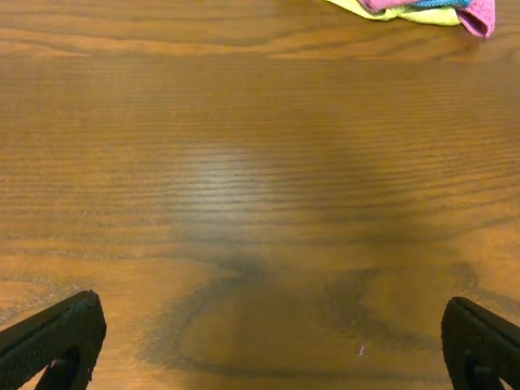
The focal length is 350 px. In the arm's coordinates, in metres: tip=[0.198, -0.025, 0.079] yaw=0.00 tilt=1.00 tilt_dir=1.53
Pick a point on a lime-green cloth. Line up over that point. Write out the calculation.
Lime-green cloth: pixel (442, 16)
Going straight down, the gripper lands at: (257, 363)
Error right in the picture ≈ 0.162 m
Error up in the picture ≈ 0.289 m
Picture right, in the arm's axes = (cos(yaw), sin(yaw)) = (cos(0.00), sin(0.00)) = (1.000, 0.000)
Picture up, in the arm's axes = (-sin(yaw), cos(yaw)) = (0.000, 1.000)
Move = error right · picture right + error up · picture up = 0.162 · (1.000, 0.000) + 0.289 · (0.000, 1.000) = (0.162, 0.289) m
Goal = tip + move = (0.198, -0.025) + (0.162, 0.289) = (0.360, 0.264) m
Distance to move = √(0.162² + 0.289²) = 0.331 m
Lined up before the move (within 0.02 m)? 0.331 ≥ 0.02, so no
